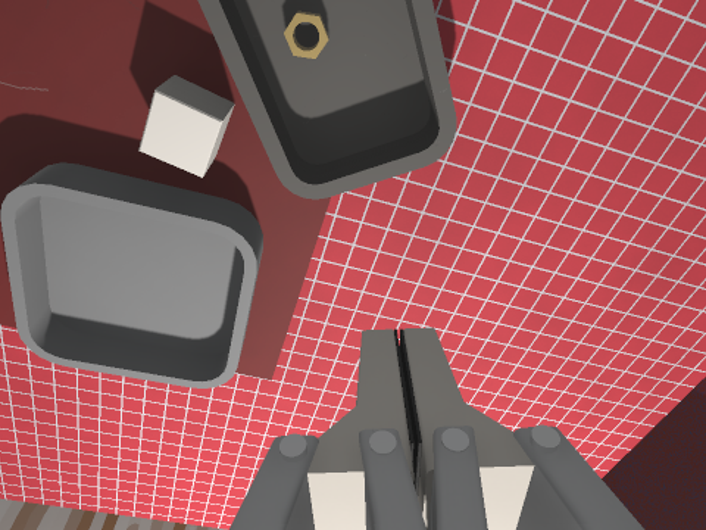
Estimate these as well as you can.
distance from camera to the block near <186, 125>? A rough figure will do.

It's 195 mm away.

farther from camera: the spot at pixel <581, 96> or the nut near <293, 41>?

The spot at pixel <581, 96> is deeper.

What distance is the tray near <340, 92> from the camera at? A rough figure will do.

Around 213 mm.

